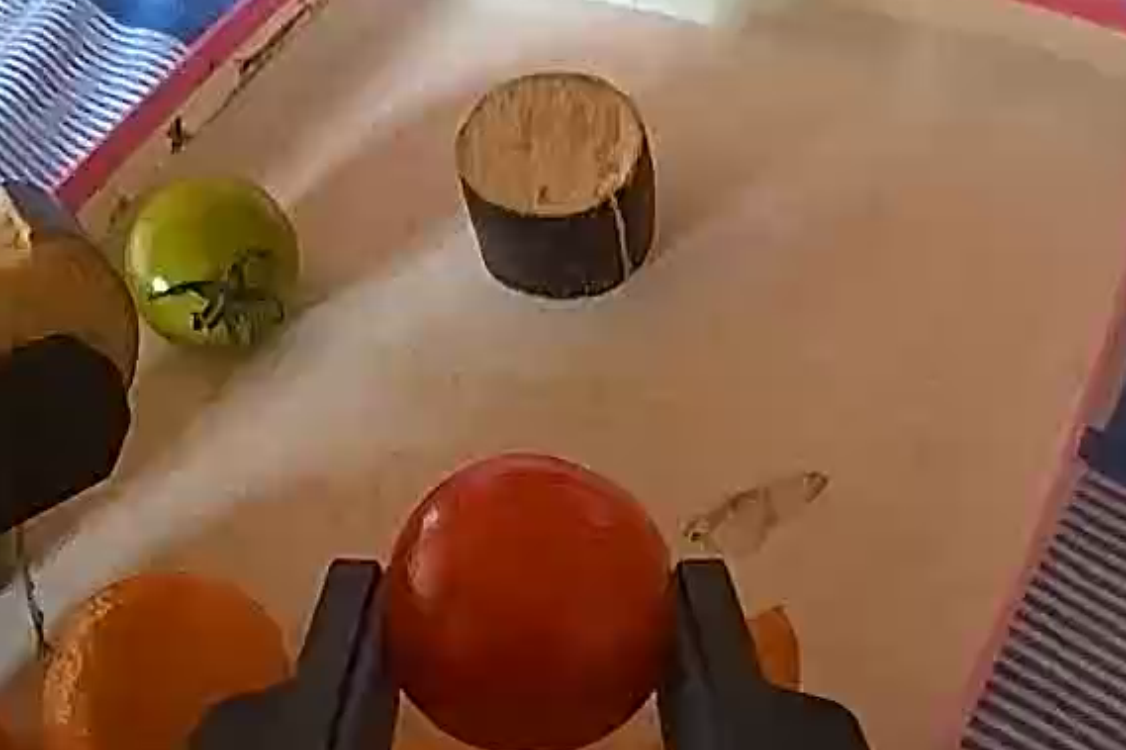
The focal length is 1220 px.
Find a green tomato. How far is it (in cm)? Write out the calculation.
Position in the image: (204, 250)
Edge pixels: (210, 177), (210, 347)
Span in pixels = 347 - 177 = 170 px
Actual span ≈ 3.1 cm
Distance = focal length × actual span / span in pixels = 1220 × 3.1 / 170 = 22.2 cm
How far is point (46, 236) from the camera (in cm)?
14.1
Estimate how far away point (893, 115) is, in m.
0.23
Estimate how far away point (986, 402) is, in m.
0.19
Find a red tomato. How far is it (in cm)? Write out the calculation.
Position in the image: (523, 580)
Edge pixels: (384, 602), (669, 602)
Span in pixels = 669 - 384 = 285 px
Actual span ≈ 2.6 cm
Distance = focal length × actual span / span in pixels = 1220 × 2.6 / 285 = 11.1 cm
